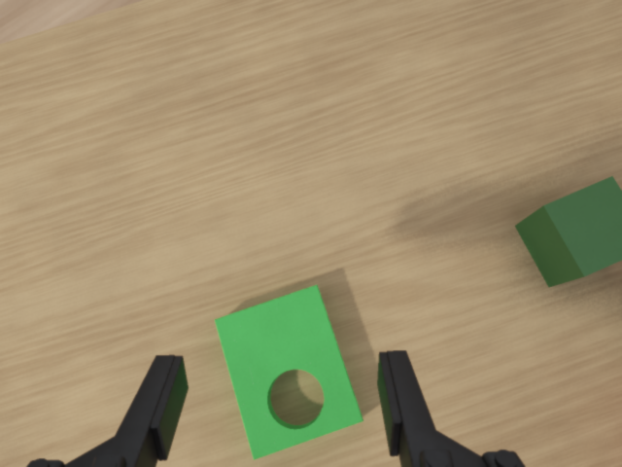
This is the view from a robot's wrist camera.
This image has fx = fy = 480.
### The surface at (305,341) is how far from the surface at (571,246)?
5 inches.

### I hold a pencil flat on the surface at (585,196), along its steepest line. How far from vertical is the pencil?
90 deg.

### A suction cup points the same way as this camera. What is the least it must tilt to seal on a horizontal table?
14 deg.

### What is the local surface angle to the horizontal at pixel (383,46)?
0 deg.

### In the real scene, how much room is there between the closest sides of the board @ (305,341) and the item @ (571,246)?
4 inches.

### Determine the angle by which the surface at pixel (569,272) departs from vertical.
0 deg.

